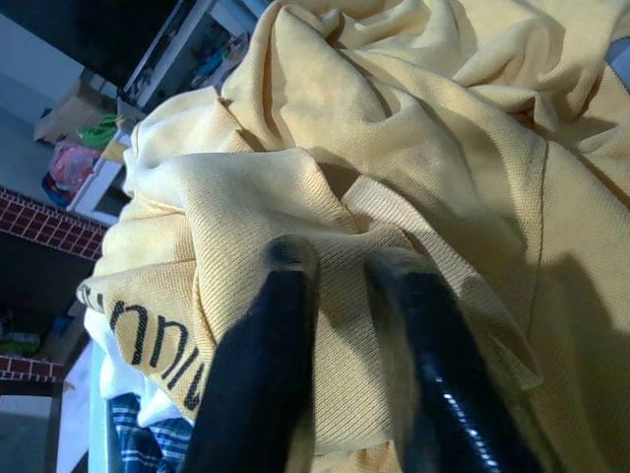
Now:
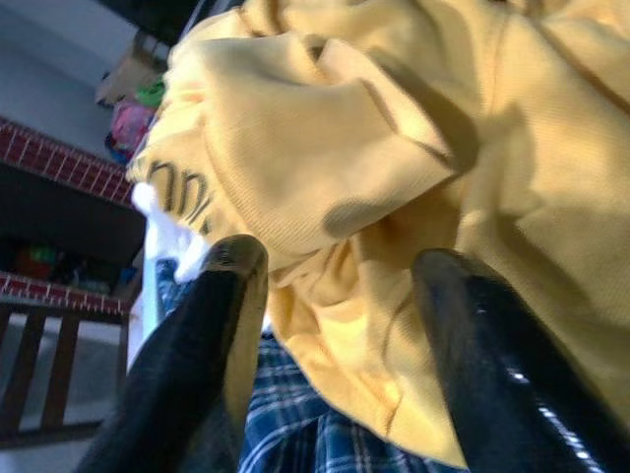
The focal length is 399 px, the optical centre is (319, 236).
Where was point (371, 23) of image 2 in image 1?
[395, 144]
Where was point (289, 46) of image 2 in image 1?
[302, 172]
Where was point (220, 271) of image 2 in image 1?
on the gripper
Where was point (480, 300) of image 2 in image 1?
on the gripper
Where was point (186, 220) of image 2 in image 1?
[162, 378]
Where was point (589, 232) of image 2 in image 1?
out of view
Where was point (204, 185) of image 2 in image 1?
[187, 334]
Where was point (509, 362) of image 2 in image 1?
on the gripper
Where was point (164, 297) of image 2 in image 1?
[118, 423]
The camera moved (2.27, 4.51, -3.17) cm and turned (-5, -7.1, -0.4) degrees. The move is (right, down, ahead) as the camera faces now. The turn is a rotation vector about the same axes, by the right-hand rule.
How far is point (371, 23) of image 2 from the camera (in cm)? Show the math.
Same point in image 1: (395, 144)
Lens distortion: small
Without the rotation = (395, 144) rotated by (5, 7.1, 0.4) degrees = (451, 103)
Disparity in x = 451 - 371 = 80 px
Pixels from centre = 451 - 319 = 132 px
Depth = (focal length * move right - pixels from centre * move ahead) / disparity = (399 * 2.27 - 132 * (-3.17)) / 80 = (905.73 - (-418.44)) / 80 = 1324.17 / 80 = 16.6 cm
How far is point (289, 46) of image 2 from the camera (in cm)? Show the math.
Same point in image 1: (302, 172)
Lens distortion: small
Without the rotation = (302, 172) rotated by (5, 7.1, 0.4) degrees = (352, 135)
Disparity in y = 135 - 46 = 89 px
Pixels from centre = 135 - 236 = -101 px
Depth = (focal length * move down - pixels from centre * move ahead) / disparity = (399 * 4.51 - (-101) * (-3.17)) / 89 = (1799.49 - 320.17) / 89 = 1479.32 / 89 = 16.6 cm
